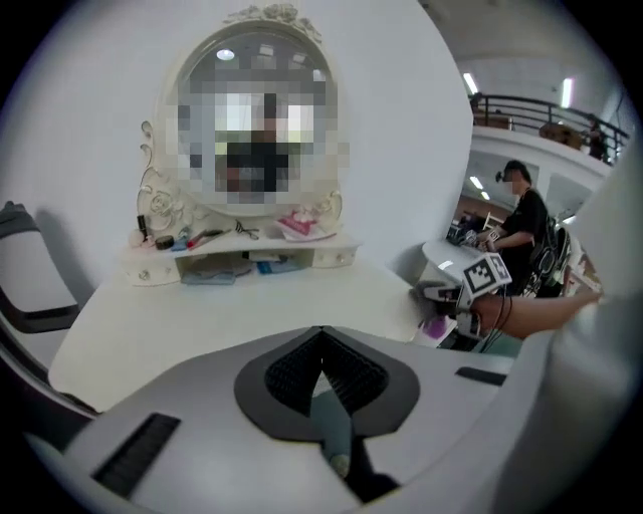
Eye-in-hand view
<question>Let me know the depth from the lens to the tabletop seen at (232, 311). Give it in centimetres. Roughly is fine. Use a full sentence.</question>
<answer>In camera coordinates, the tabletop seen at (232, 311) has a depth of 29 cm.</answer>
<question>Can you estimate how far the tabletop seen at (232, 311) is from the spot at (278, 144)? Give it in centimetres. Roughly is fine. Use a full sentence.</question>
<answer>The Euclidean distance from the spot at (278, 144) to the tabletop seen at (232, 311) measures 48 cm.</answer>
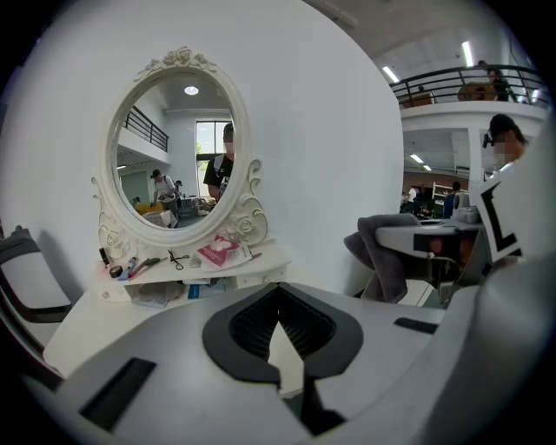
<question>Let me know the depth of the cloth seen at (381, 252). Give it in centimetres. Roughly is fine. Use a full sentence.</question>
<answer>In camera coordinates, the cloth seen at (381, 252) has a depth of 14 cm.</answer>
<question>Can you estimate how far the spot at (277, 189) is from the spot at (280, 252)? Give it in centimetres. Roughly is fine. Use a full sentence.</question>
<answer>The Euclidean distance from the spot at (280, 252) to the spot at (277, 189) measures 24 cm.</answer>
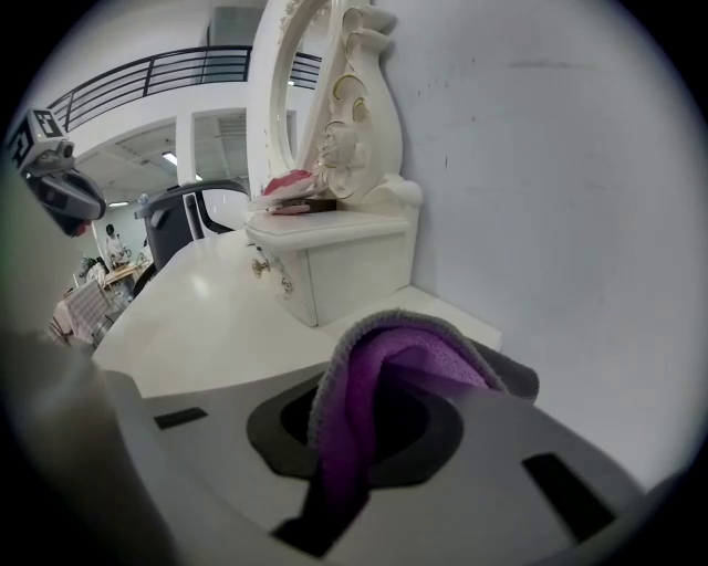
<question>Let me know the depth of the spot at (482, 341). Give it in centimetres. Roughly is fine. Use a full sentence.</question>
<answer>In camera coordinates, the spot at (482, 341) has a depth of 13 cm.</answer>
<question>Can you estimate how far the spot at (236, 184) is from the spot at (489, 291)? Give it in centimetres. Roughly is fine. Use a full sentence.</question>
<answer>The Euclidean distance from the spot at (489, 291) to the spot at (236, 184) measures 123 cm.</answer>
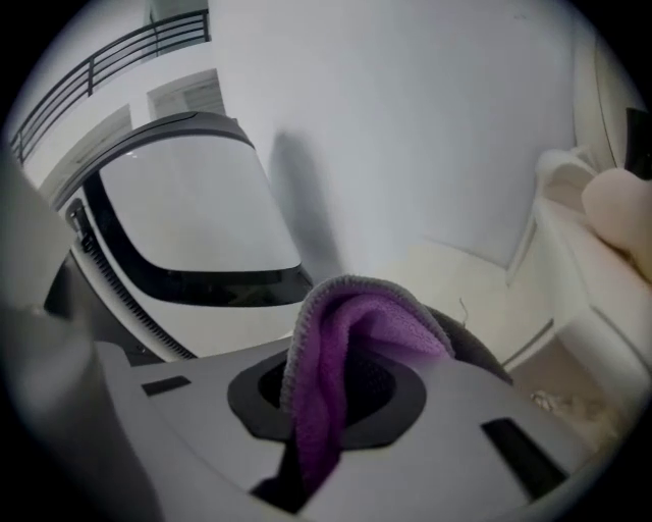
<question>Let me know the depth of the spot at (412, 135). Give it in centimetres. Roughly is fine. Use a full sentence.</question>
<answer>In camera coordinates, the spot at (412, 135) has a depth of 14 cm.</answer>
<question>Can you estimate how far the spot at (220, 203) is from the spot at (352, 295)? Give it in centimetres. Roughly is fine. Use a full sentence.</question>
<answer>The Euclidean distance from the spot at (352, 295) to the spot at (220, 203) measures 24 cm.</answer>
